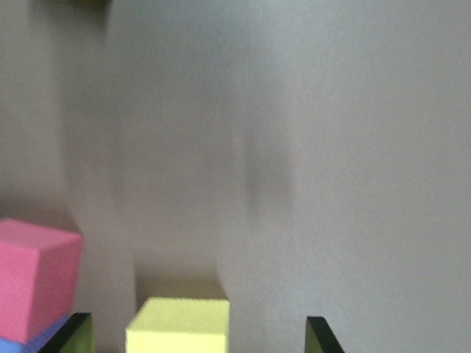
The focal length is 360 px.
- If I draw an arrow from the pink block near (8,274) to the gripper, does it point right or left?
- Right.
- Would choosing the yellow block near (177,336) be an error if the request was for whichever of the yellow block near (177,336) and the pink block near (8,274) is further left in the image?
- Yes.
